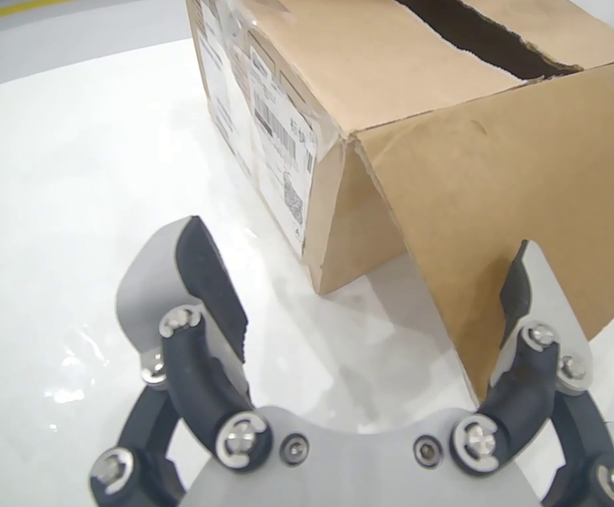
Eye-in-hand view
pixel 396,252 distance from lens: 10.2 inches
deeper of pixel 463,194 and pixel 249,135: pixel 249,135
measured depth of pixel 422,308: 9.9 inches
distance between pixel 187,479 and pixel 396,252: 7.9 inches
